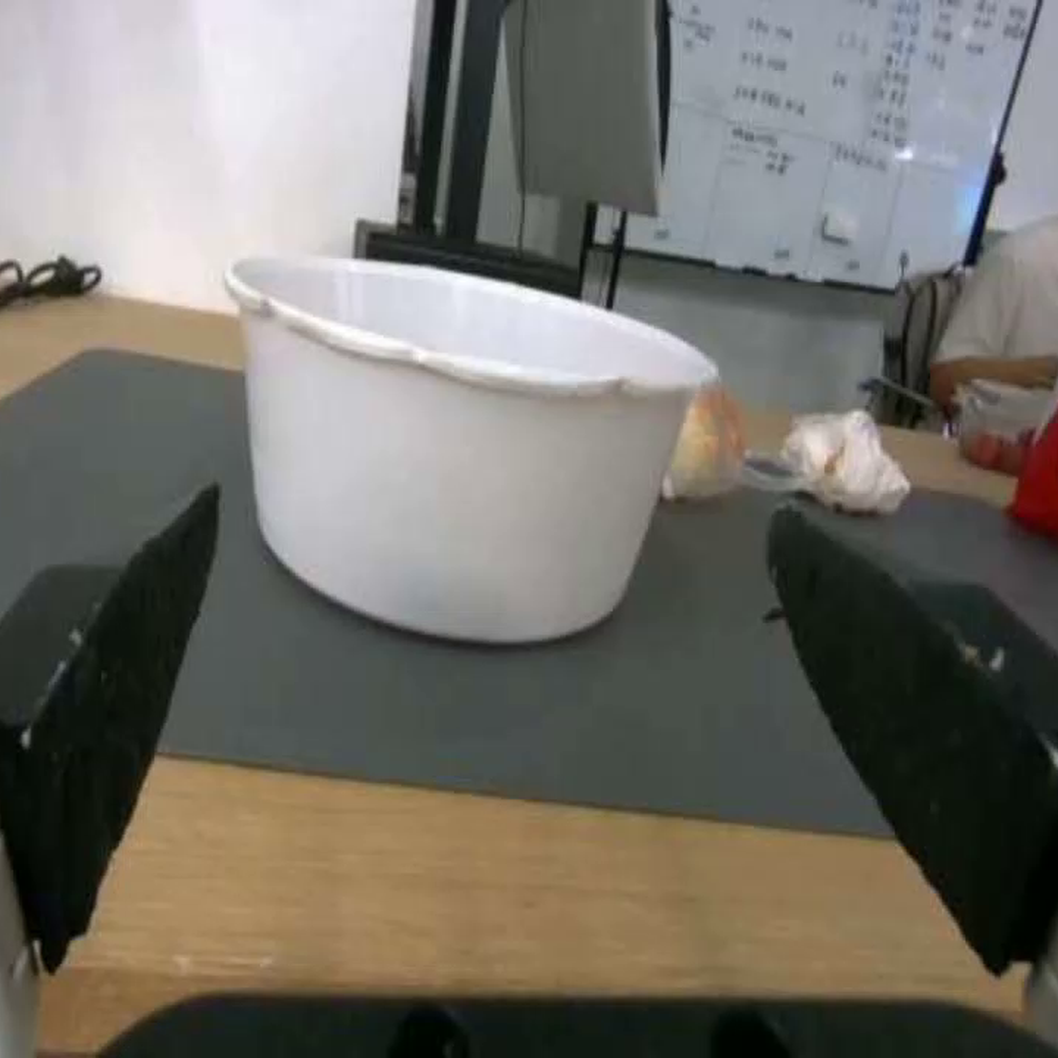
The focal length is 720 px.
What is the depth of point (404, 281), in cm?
42.2
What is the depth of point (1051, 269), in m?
1.788
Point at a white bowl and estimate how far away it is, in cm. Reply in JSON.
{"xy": [463, 435], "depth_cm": 24.3}
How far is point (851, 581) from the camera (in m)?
0.100
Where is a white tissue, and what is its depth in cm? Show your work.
Position in the image: (841, 460)
Edges: (811, 491), (879, 437)
Size in the image = sqrt((879 - 811)^2 + (491 - 437)^2) = 87 px
Actual size ≈ 6.1 cm
Depth = focal length * actual size / size in the image = 720 * 6.1 / 87 = 50.5 cm
